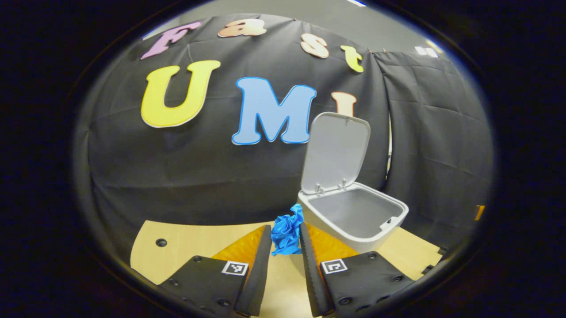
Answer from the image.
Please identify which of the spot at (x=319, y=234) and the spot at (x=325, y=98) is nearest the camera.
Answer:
For the spot at (x=319, y=234) versus the spot at (x=325, y=98), closer to the camera is the spot at (x=319, y=234).
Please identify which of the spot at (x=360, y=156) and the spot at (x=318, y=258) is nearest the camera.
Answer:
For the spot at (x=360, y=156) versus the spot at (x=318, y=258), closer to the camera is the spot at (x=318, y=258).
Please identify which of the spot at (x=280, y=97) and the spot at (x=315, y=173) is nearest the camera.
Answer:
For the spot at (x=280, y=97) versus the spot at (x=315, y=173), closer to the camera is the spot at (x=315, y=173).
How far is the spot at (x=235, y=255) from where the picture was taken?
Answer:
In this image, the depth of the spot at (x=235, y=255) is roughly 7.7 cm.
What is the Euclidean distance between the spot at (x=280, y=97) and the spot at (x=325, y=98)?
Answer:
The spot at (x=280, y=97) and the spot at (x=325, y=98) are 24.5 cm apart.
